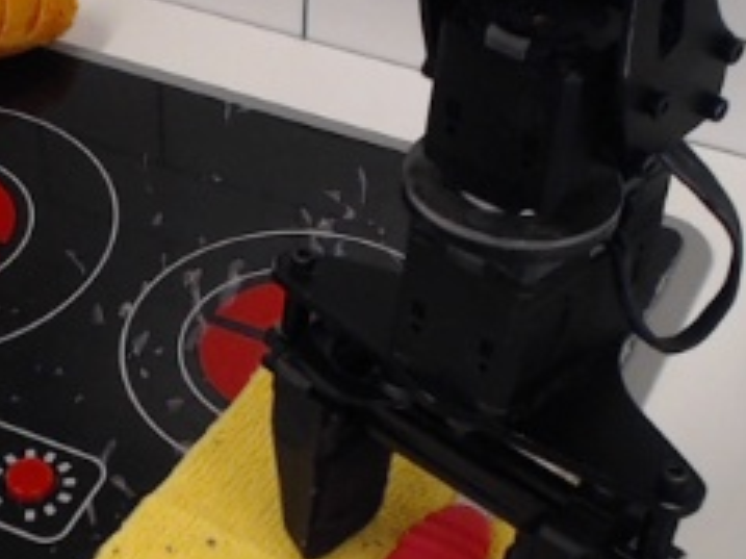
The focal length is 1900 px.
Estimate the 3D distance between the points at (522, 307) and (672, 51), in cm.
5.4
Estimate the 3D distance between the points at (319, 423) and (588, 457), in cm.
6.1
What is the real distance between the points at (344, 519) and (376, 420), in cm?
3.7
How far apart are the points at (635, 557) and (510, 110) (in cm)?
9.2
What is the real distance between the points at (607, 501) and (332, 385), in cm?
6.4
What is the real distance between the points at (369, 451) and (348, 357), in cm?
2.9
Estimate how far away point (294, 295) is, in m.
0.396
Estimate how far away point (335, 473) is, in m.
0.410
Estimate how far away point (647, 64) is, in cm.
31.4
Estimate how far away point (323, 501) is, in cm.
41.2
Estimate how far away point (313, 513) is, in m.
0.412
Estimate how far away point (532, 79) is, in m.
0.321
